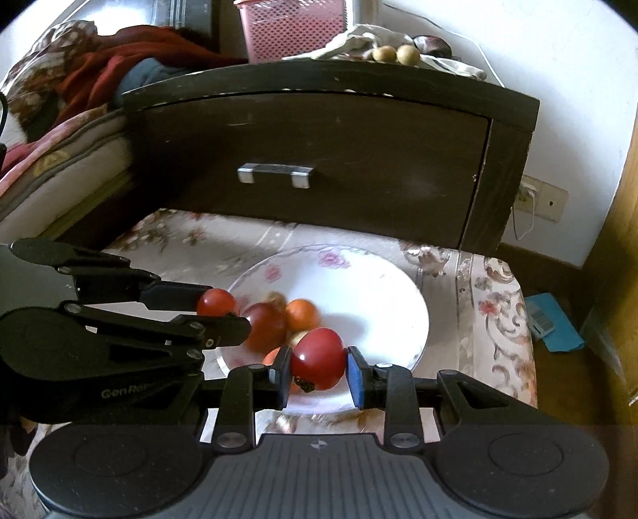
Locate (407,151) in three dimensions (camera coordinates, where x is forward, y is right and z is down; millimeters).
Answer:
(257, 83, -125)

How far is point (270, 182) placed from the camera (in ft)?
1.023

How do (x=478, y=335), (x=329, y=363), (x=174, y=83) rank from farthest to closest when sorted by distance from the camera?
(x=174, y=83)
(x=478, y=335)
(x=329, y=363)

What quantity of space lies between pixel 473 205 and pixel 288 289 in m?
0.206

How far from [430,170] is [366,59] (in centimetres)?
14.3

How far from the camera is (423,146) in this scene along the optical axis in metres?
0.248

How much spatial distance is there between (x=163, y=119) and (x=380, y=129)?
0.928ft

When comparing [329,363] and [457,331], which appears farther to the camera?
[457,331]

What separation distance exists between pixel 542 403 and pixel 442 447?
602 mm

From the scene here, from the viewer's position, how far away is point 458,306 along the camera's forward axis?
26.5 cm

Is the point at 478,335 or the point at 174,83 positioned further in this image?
the point at 174,83

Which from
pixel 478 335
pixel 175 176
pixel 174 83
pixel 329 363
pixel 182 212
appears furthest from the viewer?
pixel 182 212

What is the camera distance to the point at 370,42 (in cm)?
25.0

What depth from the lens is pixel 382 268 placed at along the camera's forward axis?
0.885ft

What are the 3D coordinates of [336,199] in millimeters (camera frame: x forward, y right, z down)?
(316, 17, -90)

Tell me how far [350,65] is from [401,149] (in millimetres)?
96

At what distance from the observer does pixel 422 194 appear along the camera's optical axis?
10.99 inches

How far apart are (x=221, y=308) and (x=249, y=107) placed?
23.7 centimetres

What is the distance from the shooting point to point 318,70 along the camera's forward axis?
8.92 inches

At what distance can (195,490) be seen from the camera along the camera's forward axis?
0.039 meters

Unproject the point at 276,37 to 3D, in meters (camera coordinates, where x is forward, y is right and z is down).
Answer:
(0.362, -0.074, -0.404)

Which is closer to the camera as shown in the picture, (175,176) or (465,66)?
(465,66)

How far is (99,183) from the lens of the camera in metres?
0.337
